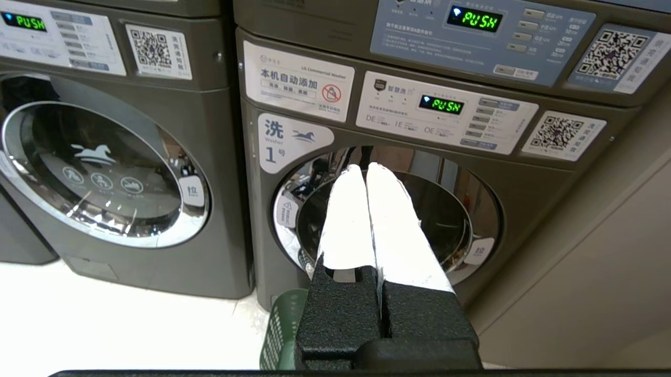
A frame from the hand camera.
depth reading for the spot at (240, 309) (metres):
1.238
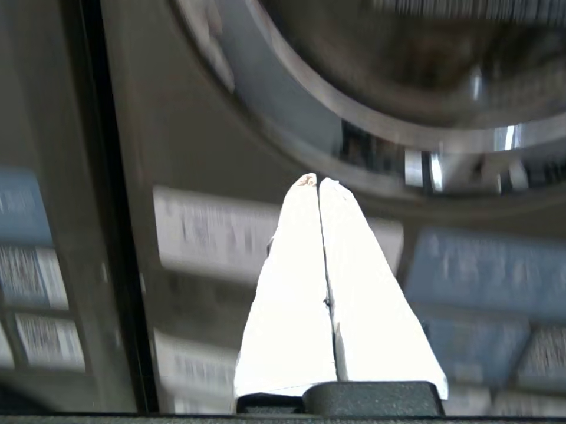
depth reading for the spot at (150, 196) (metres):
0.437
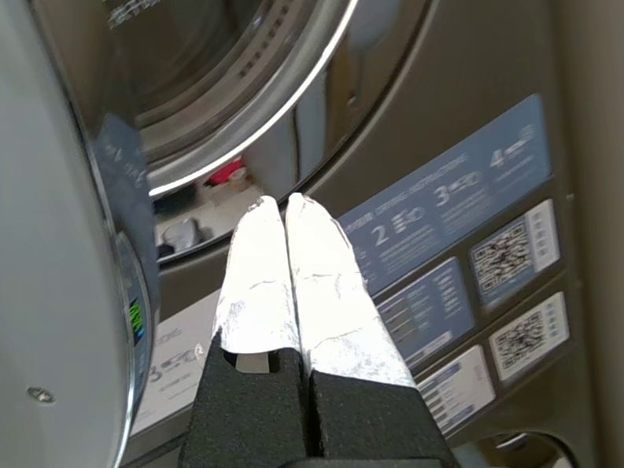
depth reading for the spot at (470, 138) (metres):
0.483
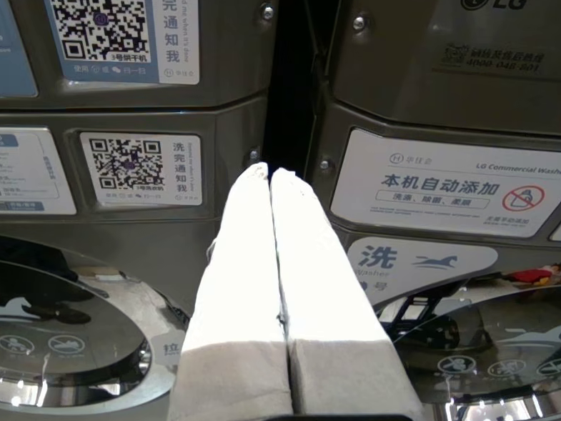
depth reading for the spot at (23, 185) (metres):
0.398
